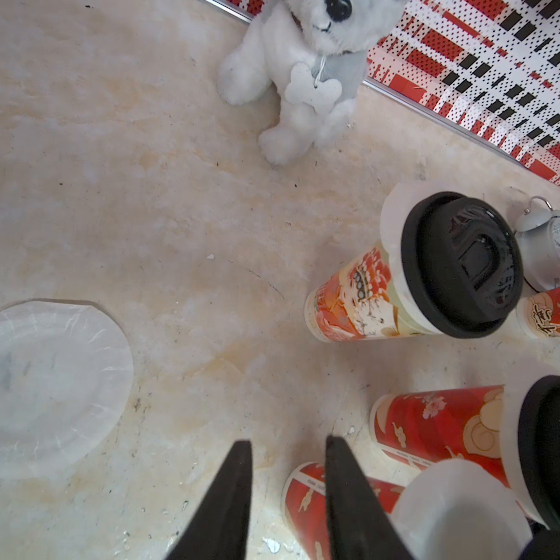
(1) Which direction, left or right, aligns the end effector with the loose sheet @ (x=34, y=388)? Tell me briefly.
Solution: Looks like left.
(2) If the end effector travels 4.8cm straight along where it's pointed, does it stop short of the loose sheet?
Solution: Yes.
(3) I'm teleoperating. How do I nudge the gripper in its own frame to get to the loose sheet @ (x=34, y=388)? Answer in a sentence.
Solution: The gripper should go 18.8cm to the left, 8.7cm down and 11.2cm forward.
